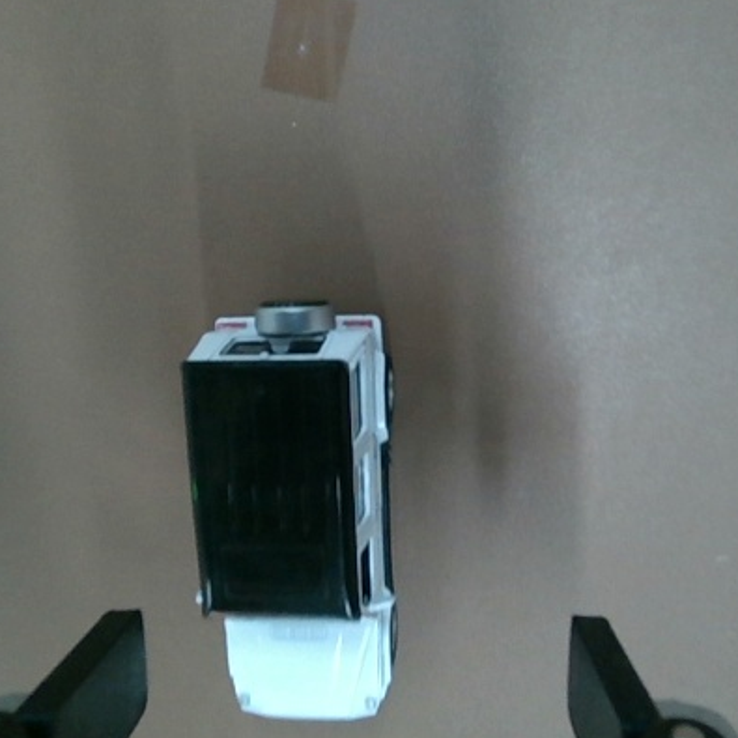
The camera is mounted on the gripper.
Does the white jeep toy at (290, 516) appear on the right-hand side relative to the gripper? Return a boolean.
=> false
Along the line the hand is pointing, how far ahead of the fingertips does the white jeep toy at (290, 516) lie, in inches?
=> 1.1
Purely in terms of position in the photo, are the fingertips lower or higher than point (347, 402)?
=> lower
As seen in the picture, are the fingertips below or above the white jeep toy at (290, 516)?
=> below
